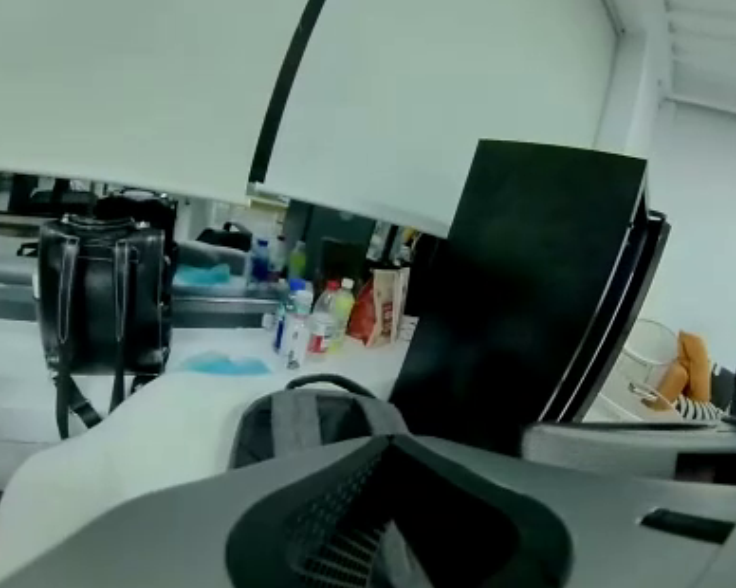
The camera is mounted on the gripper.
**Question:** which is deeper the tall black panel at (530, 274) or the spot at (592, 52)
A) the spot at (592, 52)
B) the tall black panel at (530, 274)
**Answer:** A)

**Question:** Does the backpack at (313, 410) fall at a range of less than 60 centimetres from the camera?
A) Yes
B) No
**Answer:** A)

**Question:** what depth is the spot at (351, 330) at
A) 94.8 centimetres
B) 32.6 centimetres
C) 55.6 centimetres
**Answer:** A)

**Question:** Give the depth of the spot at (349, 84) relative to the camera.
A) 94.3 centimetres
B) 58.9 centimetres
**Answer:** B)

